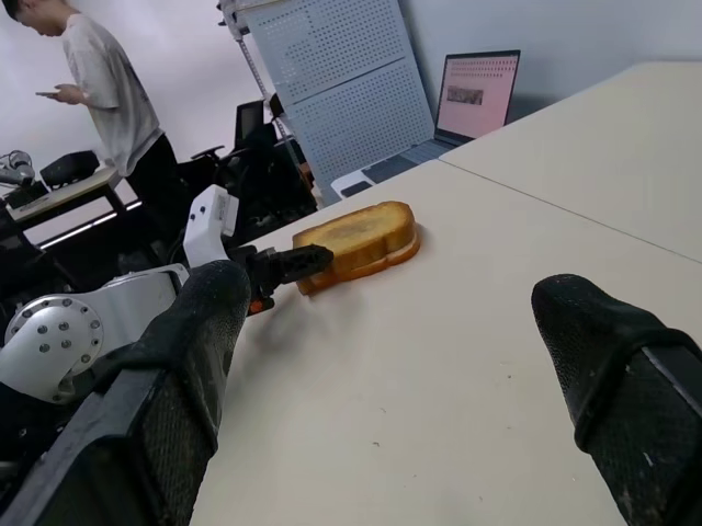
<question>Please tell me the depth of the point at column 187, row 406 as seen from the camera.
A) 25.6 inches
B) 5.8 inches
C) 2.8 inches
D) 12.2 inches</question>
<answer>C) 2.8 inches</answer>
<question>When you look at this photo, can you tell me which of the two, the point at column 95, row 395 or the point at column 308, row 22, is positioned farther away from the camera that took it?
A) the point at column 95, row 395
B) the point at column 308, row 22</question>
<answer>B) the point at column 308, row 22</answer>
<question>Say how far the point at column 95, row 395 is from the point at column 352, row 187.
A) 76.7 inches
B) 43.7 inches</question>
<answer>B) 43.7 inches</answer>
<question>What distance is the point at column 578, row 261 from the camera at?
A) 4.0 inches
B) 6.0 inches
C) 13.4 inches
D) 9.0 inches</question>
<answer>C) 13.4 inches</answer>
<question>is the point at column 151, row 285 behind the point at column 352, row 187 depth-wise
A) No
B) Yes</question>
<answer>A) No</answer>
